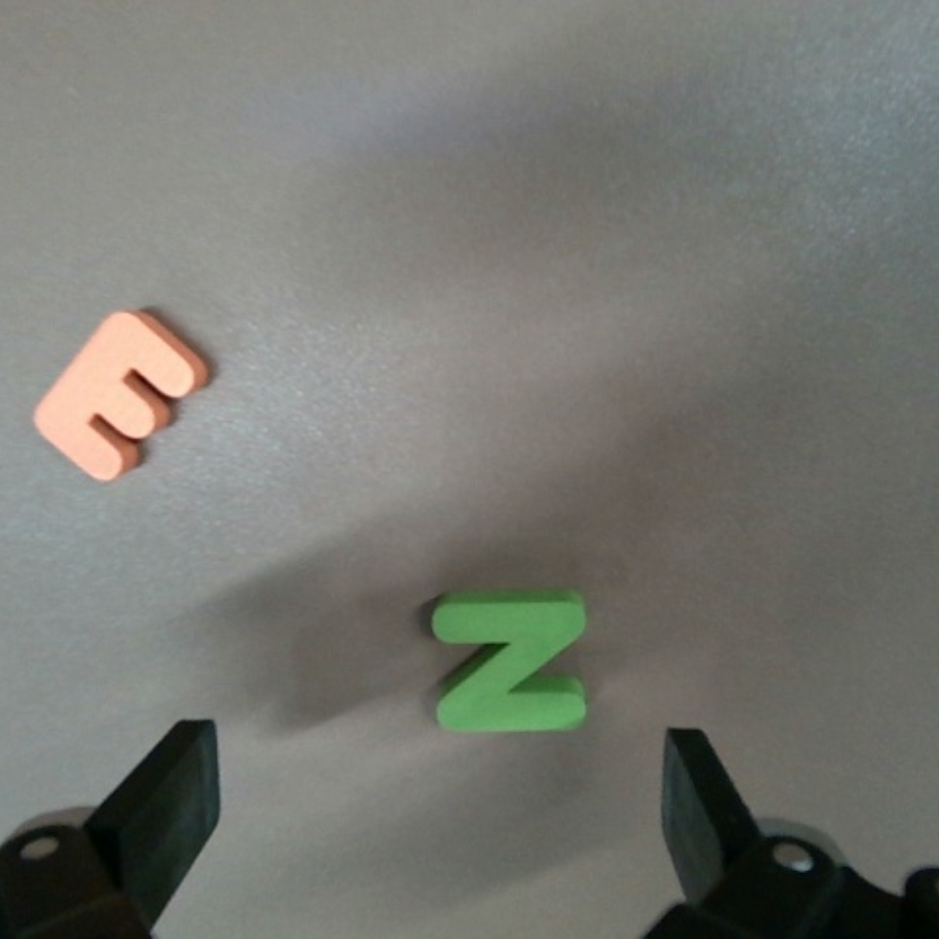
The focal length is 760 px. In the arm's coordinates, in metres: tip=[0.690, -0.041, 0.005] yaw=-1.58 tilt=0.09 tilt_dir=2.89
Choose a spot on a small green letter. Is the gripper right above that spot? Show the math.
Small green letter: pixel (497, 693)
Where the gripper would land: (444, 746)
Gap right in the image ≈ 0.013 m
Gap up in the image ≈ 0.016 m
Image right, in the arm's axes = (cos(yaw), sin(yaw)) = (cos(-1.58), sin(-1.58)) = (-0.009, -1.000)
Image up, in the arm's axes = (-sin(yaw), cos(yaw)) = (1.000, -0.009)
Move = gap right × image right + gap up × image up = 0.013 × (-0.009, -1.000) + 0.016 × (1.000, -0.009) = (0.016, -0.013) m
New position = tip + move = (0.690, -0.041) + (0.016, -0.013) = (0.706, -0.054) m
Distance to move = √(0.016² + (-0.013)²) = 0.021 m
Lined up (within 0.02 m)? 0.021 ≥ 0.02, so no
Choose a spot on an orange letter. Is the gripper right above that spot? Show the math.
Orange letter: pixel (102, 405)
Where the gripper would land: (444, 746)
Gap right in the image ≈ -0.065 m
Gap up in the image ≈ 0.078 m
Image right, in the arm's axes = (cos(yaw), sin(yaw)) = (cos(-1.58), sin(-1.58)) = (-0.009, -1.000)
Image up, in the arm's axes = (-sin(yaw), cos(yaw)) = (1.000, -0.009)
Move = gap right × image right + gap up × image up = -0.065 × (-0.009, -1.000) + 0.078 × (1.000, -0.009) = (0.079, 0.064) m
New position = tip + move = (0.690, -0.041) + (0.079, 0.064) = (0.769, 0.023) m
Distance to move = √(0.079² + 0.064²) = 0.102 m
Lined up (within 0.02 m)? 0.102 ≥ 0.02, so no
